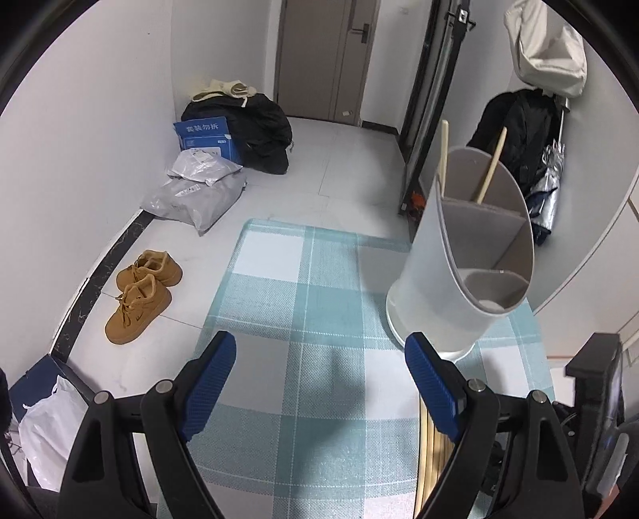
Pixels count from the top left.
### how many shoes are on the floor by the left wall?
two shoes

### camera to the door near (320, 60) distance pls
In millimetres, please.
about 1615 millimetres

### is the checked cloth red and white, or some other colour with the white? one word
teal

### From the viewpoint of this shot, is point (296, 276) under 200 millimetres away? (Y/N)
N

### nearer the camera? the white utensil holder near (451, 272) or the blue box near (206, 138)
the white utensil holder

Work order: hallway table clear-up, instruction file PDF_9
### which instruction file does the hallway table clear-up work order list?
The work order lists instruction file PDF_9.

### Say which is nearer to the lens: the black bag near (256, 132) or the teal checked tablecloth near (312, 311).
the teal checked tablecloth

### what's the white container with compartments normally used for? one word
storage

